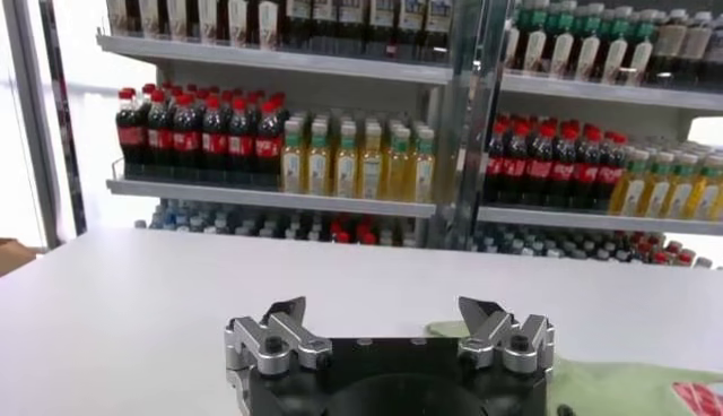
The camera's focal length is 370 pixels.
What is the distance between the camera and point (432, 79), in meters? It's roughly 0.954 m from the lens.
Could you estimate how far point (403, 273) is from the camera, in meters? 0.490 m or so.
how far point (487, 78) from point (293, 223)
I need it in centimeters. That's roughly 70.1 cm.
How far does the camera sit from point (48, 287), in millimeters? 386 mm or so.
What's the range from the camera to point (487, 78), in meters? Point (487, 78) sits about 0.836 m away.
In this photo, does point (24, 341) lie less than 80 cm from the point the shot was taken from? Yes.
